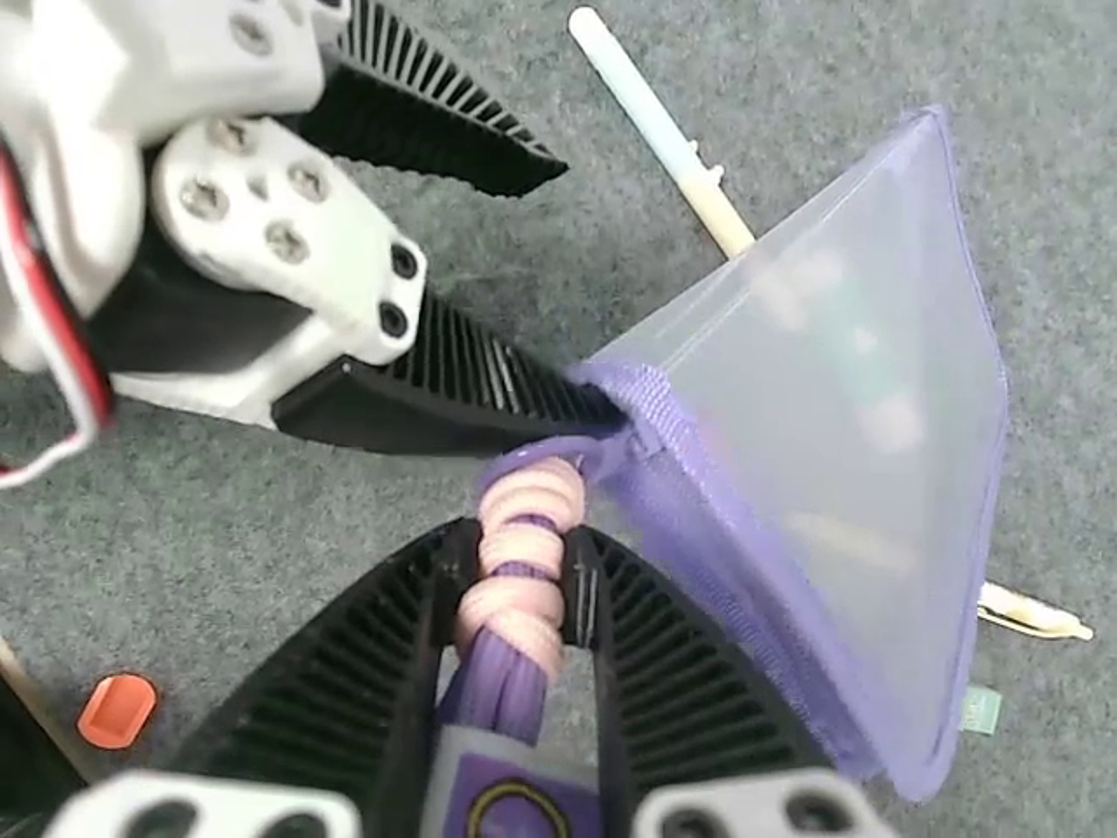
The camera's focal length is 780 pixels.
Query: hey, in this photo is the small printed tag @ (983, 702) on the left or right side of the orange marker @ (123, 702)?
Result: right
Query: Does the orange marker @ (123, 702) have a width above 0.036 m? Reply YES or NO.
Result: NO
